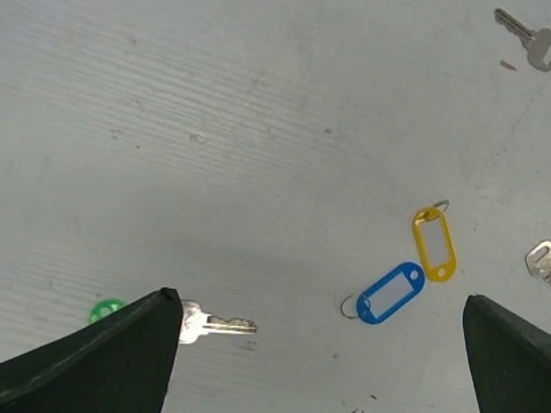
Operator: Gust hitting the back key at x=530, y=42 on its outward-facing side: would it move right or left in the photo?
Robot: left
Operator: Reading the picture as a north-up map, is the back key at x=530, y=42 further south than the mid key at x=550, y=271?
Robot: no
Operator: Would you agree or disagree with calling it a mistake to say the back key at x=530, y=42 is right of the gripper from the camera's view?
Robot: disagree
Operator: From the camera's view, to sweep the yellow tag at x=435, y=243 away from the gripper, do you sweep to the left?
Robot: no
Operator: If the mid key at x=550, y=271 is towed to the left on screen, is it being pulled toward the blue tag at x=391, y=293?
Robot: yes
